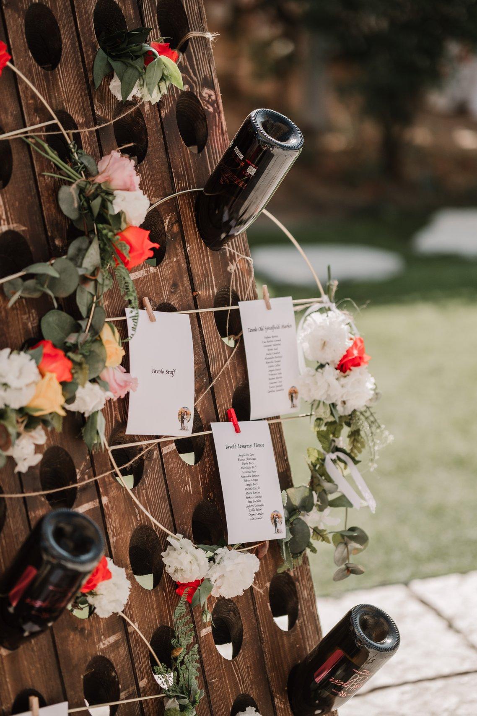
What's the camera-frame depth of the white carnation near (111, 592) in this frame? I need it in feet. 5.0
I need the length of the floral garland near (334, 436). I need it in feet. 1.6
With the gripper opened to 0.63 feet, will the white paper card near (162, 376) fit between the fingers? yes
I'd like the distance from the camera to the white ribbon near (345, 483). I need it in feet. 5.8
